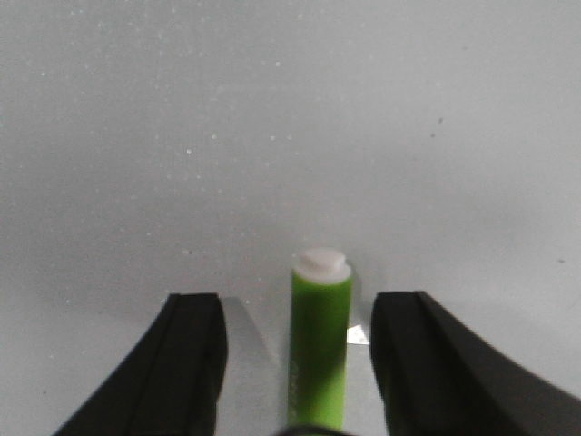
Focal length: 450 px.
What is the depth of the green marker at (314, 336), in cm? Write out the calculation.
Physical size: about 1.4 cm
Endpoints: (291, 336), (345, 338)
Apparent size = sqrt((345 - 291)^2 + (338 - 336)^2) = 54 px
Depth = focal length * physical size / apparent size = 450 * 1.4 / 54 = 11.7 cm
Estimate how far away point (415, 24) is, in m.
0.114
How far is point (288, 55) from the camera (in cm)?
11.5
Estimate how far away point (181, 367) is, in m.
0.084
